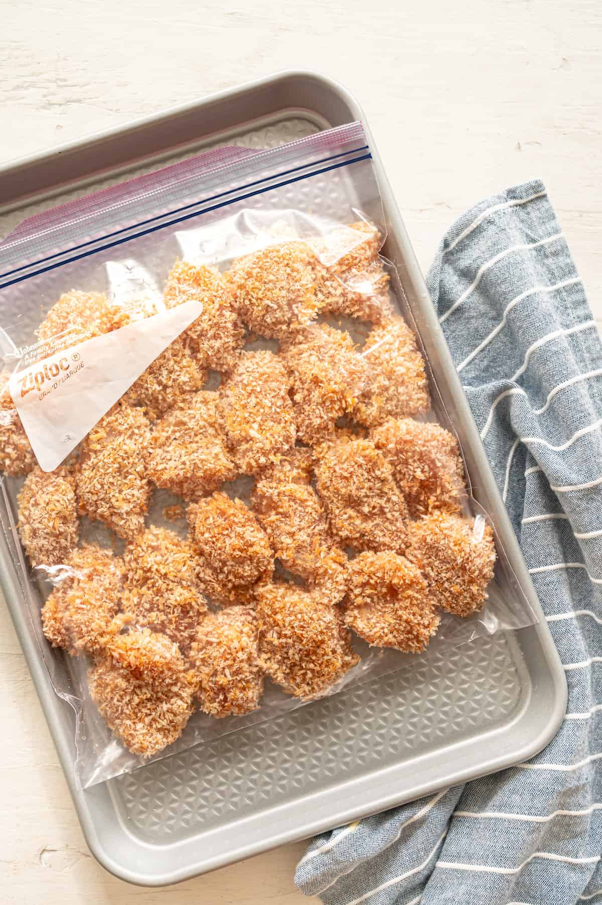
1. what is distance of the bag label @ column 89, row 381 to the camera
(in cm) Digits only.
55.5
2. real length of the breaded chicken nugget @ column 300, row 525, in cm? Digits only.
8.2
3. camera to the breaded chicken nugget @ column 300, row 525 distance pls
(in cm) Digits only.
55.9
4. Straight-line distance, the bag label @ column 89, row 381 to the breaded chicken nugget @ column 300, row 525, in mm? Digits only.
140
